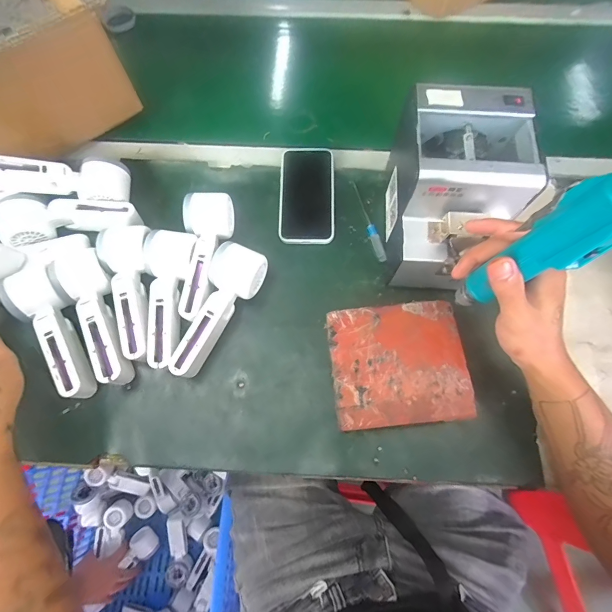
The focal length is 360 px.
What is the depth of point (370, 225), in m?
0.481
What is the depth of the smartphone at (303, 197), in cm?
49.1
